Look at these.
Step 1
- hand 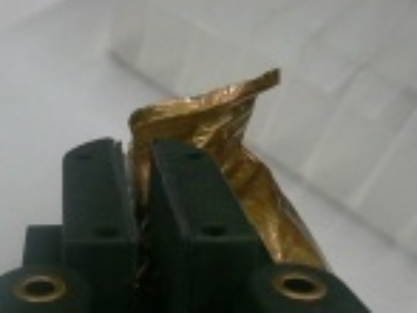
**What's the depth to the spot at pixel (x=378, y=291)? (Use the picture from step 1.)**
About 27.4 cm.

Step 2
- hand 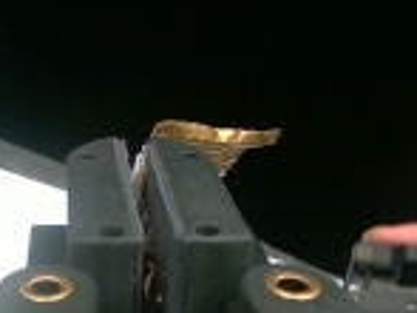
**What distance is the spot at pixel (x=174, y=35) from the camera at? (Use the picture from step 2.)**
About 105.5 cm.

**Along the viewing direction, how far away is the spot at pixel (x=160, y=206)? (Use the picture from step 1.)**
About 9.6 cm.

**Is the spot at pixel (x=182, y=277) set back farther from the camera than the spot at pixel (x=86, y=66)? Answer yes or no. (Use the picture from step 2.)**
No.

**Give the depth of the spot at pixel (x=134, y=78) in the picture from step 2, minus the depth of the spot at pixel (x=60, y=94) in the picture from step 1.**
79.4 cm.

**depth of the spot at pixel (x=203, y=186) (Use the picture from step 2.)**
About 9.8 cm.

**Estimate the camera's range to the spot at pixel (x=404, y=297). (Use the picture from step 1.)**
About 27.7 cm.

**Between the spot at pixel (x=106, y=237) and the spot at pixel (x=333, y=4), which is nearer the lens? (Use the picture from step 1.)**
The spot at pixel (x=106, y=237).

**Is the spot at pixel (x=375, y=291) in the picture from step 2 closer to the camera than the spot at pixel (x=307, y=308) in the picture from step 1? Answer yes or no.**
No.

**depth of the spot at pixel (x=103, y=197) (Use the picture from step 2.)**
About 9.4 cm.

